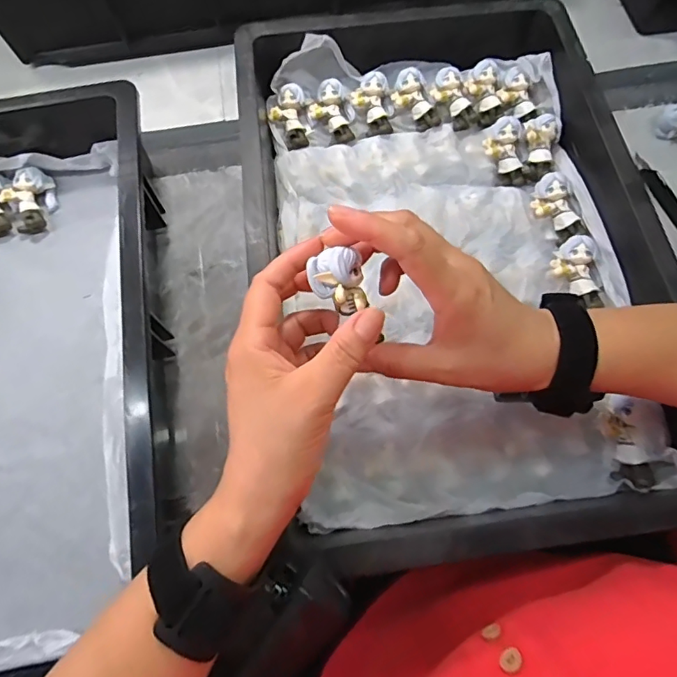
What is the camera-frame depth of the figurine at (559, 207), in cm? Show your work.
Opposite edges: (542, 177), (567, 239)
True size across the line of sight: about 6.2 cm
Apparent size = sqrt((567 - 542)^2 + (239 - 177)^2) = 67 px
Focal length: about 490 px
Depth = focal length * true size / apparent size = 490 * 6.2 / 67 = 45.3 cm
